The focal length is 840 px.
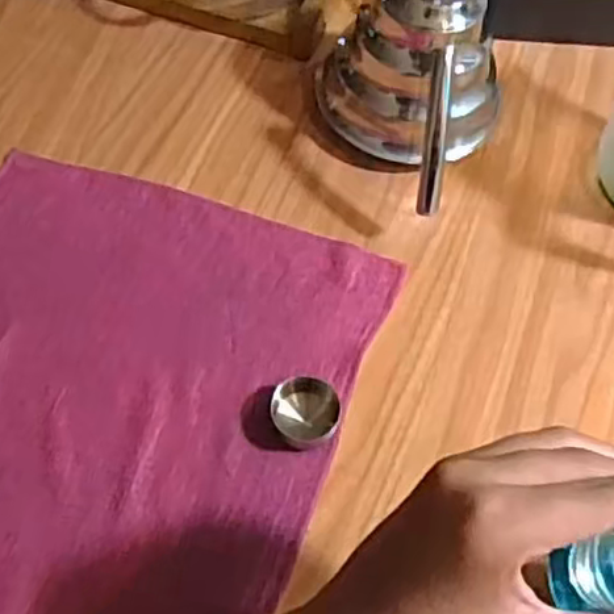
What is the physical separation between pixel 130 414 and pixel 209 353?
0.06 m

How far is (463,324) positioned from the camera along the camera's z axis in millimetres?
576

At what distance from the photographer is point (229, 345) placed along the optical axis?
0.56 meters

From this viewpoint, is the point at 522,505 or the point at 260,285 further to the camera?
the point at 260,285

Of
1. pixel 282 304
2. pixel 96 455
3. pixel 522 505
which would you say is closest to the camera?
pixel 522 505

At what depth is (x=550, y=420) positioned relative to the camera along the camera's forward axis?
1.796 feet

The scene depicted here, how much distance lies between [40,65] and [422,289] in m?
0.36

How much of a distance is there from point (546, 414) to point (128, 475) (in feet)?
0.87

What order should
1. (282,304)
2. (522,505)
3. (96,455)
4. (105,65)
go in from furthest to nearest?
1. (105,65)
2. (282,304)
3. (96,455)
4. (522,505)

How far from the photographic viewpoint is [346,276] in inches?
23.06

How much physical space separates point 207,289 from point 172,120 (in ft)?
0.51

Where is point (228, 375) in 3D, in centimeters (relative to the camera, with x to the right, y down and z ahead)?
(-5.2, 4.3, 55.1)

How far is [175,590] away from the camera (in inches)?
19.21

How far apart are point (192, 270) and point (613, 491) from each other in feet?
1.12

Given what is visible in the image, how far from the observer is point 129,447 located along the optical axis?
52.1cm

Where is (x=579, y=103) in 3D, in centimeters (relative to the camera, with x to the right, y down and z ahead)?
(22.6, -16.9, 68.2)

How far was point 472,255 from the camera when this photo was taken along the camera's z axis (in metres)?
0.60

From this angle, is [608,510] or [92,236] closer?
[608,510]

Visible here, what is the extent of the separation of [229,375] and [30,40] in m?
0.34

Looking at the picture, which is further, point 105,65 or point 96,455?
point 105,65

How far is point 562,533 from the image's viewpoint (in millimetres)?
310

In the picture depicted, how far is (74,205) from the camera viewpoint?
1.963ft

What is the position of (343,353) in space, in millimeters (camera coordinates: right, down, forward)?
(24, 29, 560)
